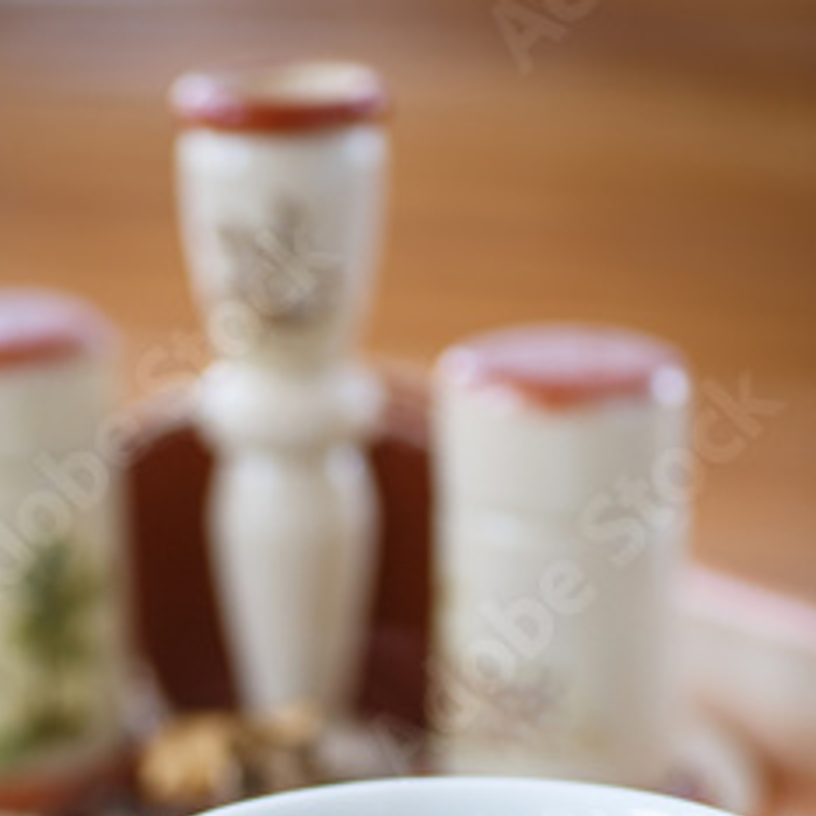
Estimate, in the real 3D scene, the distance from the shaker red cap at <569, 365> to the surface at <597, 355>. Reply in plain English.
In the real scene, the shaker red cap at <569, 365> and the surface at <597, 355> are separated by 0.4 in, point to point.

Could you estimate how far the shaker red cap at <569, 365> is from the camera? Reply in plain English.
In this image, the depth of the shaker red cap at <569, 365> is roughly 32.4 in.

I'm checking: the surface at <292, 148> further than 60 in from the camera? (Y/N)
N

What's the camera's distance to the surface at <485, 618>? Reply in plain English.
The range from the camera to the surface at <485, 618> is 32.9 in.

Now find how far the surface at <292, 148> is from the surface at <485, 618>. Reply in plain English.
From the surface at <485, 618> to the surface at <292, 148> it is 4.1 in.

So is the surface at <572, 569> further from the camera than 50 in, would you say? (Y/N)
N

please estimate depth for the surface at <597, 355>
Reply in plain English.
From the viewpoint of this photo, the surface at <597, 355> is 32.6 in away.

